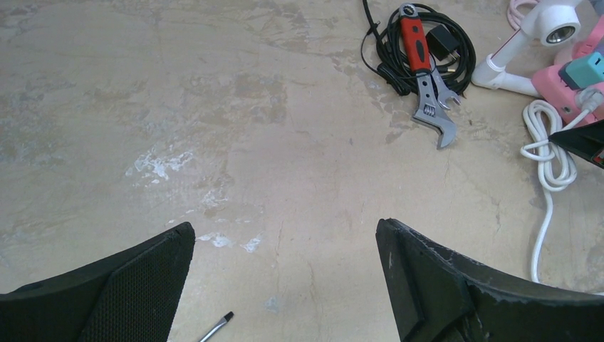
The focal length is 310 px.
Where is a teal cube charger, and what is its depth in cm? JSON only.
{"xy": [582, 73], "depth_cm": 45.0}
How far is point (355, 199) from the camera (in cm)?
39.9
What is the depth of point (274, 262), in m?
0.353
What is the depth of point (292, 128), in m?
0.418
